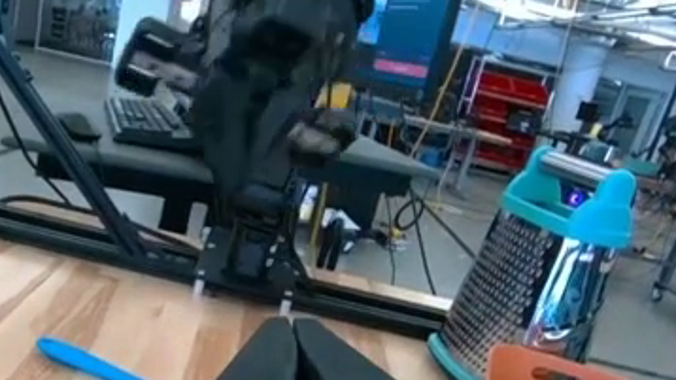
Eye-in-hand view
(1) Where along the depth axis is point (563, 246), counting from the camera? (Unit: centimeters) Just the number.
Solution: 62.0
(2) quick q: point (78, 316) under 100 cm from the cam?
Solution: yes
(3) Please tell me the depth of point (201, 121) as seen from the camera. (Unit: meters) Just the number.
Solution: 0.428
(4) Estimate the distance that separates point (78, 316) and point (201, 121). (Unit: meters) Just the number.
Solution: 0.279
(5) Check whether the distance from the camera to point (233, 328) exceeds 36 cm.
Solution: yes
